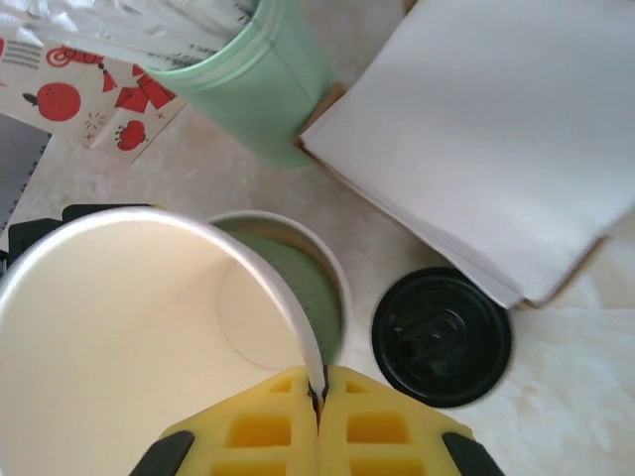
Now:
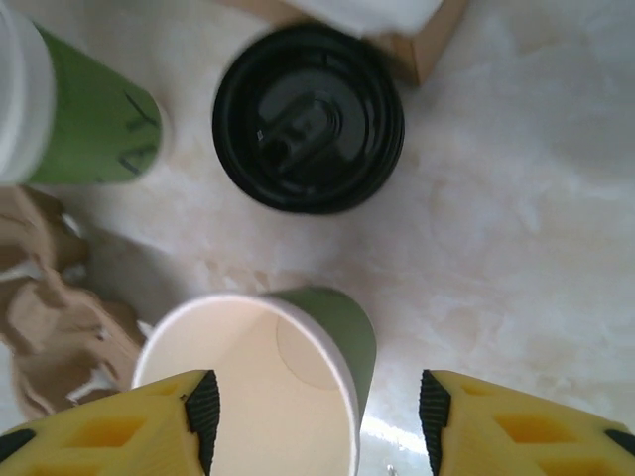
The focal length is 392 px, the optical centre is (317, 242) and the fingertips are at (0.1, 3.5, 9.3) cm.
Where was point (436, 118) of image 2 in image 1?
[532, 339]
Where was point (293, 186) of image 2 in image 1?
[414, 374]
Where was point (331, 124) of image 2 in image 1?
[456, 340]
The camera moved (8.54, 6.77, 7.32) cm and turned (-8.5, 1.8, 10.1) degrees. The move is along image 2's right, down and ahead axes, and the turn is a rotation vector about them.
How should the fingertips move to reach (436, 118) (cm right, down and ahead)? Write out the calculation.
In image 1: (532, 339)
Lens distortion: small
Without the rotation = (532, 339) rotated by (8.5, -1.8, -10.1) degrees = (521, 242)
Disparity in y = 242 - 118 = 124 px
Pixels from centre = 242 - 242 = 0 px
Depth = (focal length × move down - pixels from centre × move ahead) / disparity = (392 × 6.77 - 0 × 7.32) / 124 = (2653.84 - 0) / 124 = 2653.84 / 124 = 21.4 cm
Right of the camera = (x - centre x) × depth / focal length = (436 - 317) × 21.4 / 392 = 6.5 cm
Down from the camera = (y - centre y) × depth / focal length = (118 - 242) × 21.4 / 392 = -6.8 cm
Offset = (right, down, depth) - fingertips = (6.5, -6.8, 21.4) - (0.1, 3.5, 9.3) = (6.4, -10.3, 12.1) cm
Between the fingers? no
